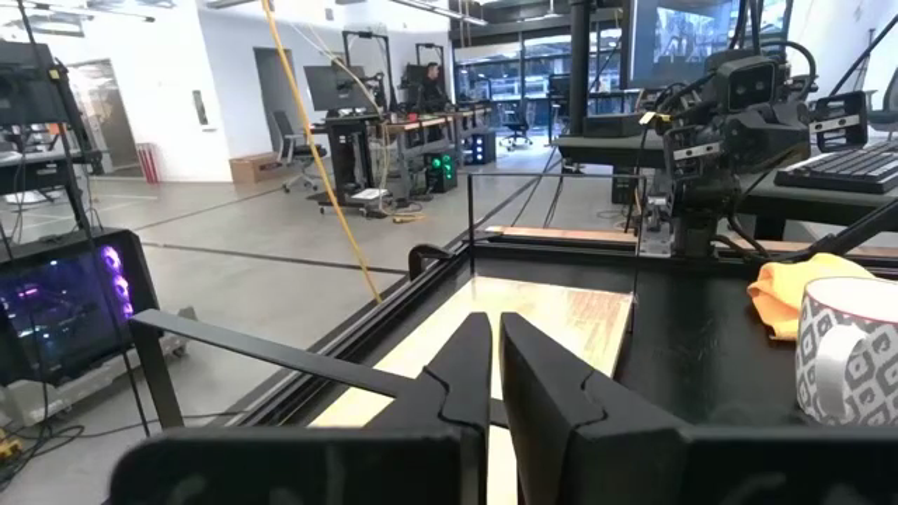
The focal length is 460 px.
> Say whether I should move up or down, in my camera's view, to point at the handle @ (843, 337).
Down
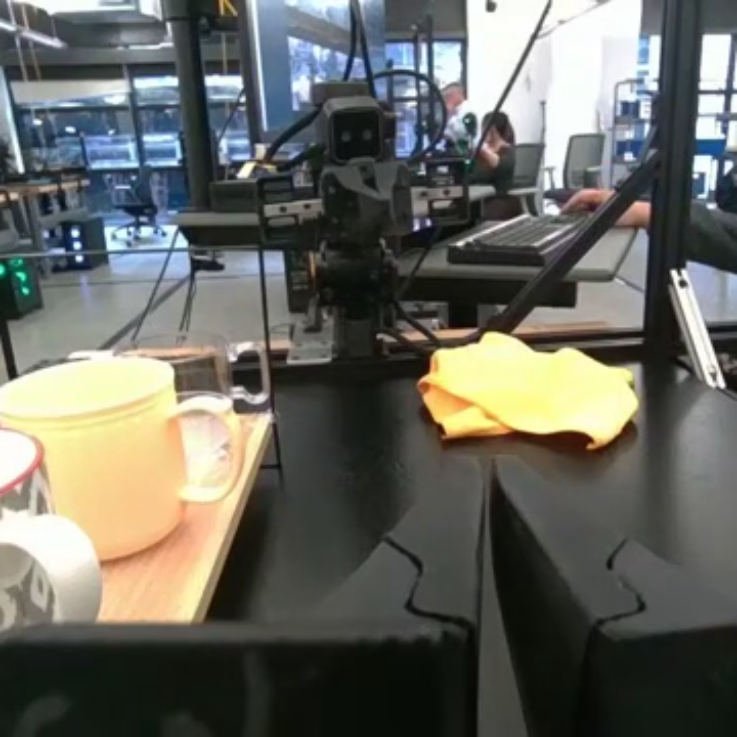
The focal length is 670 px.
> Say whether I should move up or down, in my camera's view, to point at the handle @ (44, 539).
Down
